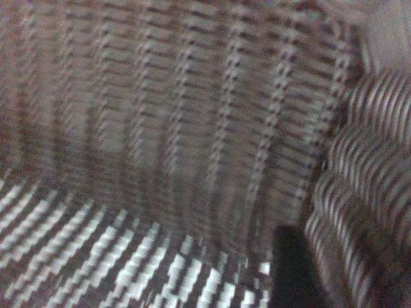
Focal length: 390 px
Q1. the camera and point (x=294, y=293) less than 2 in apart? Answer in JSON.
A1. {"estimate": false}

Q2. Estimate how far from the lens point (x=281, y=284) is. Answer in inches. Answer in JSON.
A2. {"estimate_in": 3.6}

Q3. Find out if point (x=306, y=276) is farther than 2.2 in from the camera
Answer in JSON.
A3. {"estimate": true}

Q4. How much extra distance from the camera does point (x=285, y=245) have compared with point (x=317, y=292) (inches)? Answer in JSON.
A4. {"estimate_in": 0.9}

